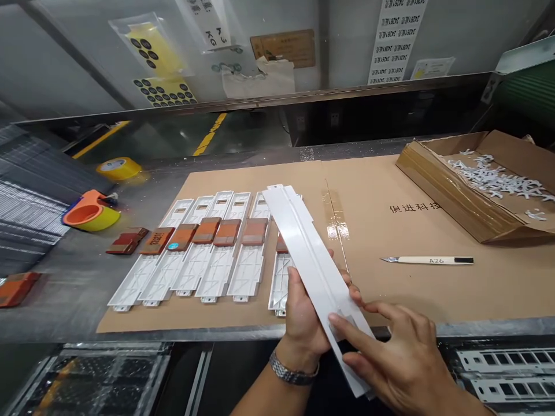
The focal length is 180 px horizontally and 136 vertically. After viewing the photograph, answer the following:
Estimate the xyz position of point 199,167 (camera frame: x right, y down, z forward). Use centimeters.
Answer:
(-27.1, -19.1, 70.1)

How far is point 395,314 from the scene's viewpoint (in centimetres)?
17.3

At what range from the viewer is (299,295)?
212mm

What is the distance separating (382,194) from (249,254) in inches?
14.63

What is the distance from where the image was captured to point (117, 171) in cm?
72.3

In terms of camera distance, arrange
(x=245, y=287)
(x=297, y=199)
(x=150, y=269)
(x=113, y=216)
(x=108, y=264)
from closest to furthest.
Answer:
1. (x=297, y=199)
2. (x=245, y=287)
3. (x=150, y=269)
4. (x=108, y=264)
5. (x=113, y=216)

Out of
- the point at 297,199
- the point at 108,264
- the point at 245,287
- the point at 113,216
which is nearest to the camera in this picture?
the point at 297,199

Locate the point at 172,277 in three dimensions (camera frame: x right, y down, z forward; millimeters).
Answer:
(-208, 187, 409)

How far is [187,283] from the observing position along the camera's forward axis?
1.277 ft

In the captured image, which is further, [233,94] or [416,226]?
[233,94]

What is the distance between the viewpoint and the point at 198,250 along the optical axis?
0.44 m

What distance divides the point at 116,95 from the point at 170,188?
348mm

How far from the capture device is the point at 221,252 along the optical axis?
41.6cm

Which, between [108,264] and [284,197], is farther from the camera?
[108,264]

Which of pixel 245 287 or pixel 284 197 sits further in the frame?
pixel 245 287

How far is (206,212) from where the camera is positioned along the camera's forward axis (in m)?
0.51

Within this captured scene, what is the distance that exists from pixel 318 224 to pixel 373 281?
177mm

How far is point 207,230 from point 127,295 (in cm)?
20.8

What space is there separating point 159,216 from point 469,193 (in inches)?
28.93

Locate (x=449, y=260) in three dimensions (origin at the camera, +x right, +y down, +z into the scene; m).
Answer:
(0.315, 0.127, 0.293)

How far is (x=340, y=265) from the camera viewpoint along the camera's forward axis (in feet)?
1.12

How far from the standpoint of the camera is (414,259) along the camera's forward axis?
1.018 feet

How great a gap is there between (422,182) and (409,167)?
0.07 m
